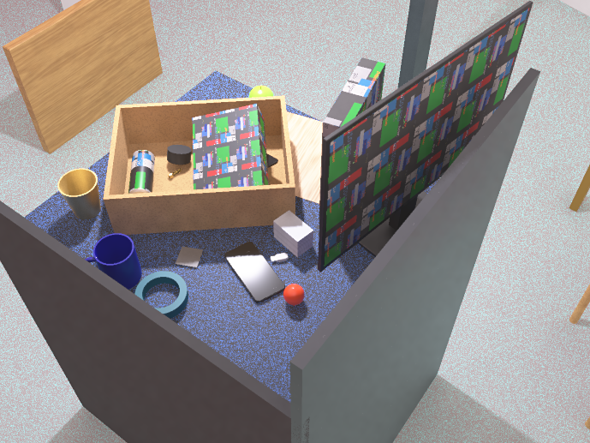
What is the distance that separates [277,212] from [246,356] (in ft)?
1.095

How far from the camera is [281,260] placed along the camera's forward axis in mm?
1420

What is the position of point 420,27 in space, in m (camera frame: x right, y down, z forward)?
(0.509, -0.789, 2.707)

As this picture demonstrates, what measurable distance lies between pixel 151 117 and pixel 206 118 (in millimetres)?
164

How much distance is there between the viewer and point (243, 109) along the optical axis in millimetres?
1504

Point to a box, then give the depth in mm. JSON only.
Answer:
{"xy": [229, 149], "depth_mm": 1465}

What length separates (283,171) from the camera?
5.220 ft

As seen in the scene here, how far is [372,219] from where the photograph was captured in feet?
4.288

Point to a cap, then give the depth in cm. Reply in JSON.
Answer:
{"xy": [179, 154], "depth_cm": 156.5}

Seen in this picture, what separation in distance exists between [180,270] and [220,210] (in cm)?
15.4

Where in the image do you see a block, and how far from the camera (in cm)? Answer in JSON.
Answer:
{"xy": [293, 233], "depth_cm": 140.4}

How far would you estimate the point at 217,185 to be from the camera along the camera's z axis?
1432 millimetres

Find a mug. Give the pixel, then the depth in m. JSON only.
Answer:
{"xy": [116, 253], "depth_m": 1.401}

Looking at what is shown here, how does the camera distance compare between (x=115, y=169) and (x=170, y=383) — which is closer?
(x=170, y=383)

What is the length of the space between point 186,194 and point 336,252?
34.6 cm

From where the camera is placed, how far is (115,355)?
4.673 ft

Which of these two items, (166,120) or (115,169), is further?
(166,120)

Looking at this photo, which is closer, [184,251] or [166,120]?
[184,251]

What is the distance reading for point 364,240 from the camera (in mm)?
1449

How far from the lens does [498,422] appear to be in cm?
208.1

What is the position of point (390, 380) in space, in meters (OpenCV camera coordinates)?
(0.209, 0.350, 1.467)
